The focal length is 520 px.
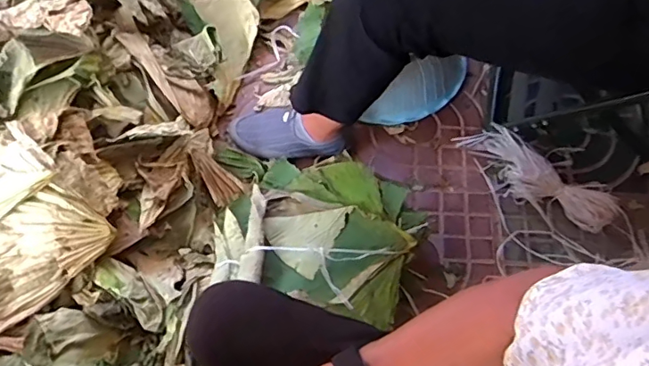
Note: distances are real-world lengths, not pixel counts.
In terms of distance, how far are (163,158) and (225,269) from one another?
28.2 centimetres

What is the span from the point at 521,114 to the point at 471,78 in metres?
0.161

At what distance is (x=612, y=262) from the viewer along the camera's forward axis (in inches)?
36.10

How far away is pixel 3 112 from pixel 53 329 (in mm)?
482

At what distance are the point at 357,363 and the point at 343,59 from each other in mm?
494

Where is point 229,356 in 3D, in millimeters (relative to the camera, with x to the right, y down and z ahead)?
(-83, 152, 455)

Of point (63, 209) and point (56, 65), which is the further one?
point (56, 65)

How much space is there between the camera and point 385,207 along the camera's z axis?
3.132 feet

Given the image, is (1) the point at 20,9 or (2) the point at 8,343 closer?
(2) the point at 8,343

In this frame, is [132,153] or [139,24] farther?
[139,24]

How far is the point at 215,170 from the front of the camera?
1014 mm

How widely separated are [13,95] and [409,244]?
0.803 meters

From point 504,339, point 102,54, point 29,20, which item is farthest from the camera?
point 102,54

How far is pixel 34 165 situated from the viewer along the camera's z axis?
0.873 m

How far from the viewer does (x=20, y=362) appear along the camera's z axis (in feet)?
2.461

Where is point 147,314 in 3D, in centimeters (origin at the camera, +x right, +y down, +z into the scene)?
(-29.1, 21.6, 85.7)

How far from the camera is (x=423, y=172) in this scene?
1.056 m

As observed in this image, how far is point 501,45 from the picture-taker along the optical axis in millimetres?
754

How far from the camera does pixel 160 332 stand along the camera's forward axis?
0.859m

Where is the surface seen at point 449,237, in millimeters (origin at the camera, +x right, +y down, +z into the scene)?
(238, 102, 989)

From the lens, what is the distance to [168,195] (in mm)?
989

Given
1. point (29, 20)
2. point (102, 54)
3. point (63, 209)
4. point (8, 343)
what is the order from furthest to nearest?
point (102, 54) > point (29, 20) > point (63, 209) > point (8, 343)

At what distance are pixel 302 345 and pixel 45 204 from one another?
60.1 centimetres
